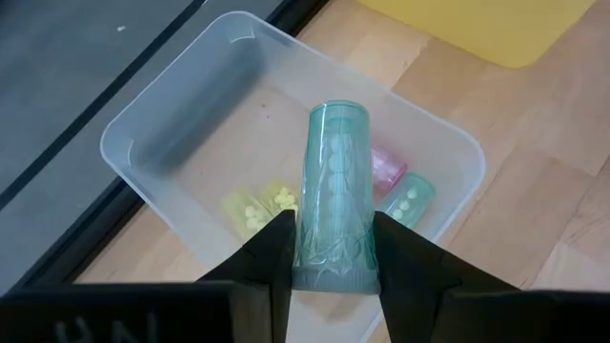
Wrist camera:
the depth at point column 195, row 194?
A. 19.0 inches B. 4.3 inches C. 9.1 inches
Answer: C
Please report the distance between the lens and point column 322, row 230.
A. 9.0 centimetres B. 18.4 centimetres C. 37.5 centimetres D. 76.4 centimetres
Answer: A
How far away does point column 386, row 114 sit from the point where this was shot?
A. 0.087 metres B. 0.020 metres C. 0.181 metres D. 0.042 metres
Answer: C
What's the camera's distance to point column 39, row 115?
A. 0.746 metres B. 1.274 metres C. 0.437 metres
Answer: B
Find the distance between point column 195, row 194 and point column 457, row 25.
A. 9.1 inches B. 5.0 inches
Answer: A
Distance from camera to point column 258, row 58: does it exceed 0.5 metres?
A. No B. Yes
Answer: A
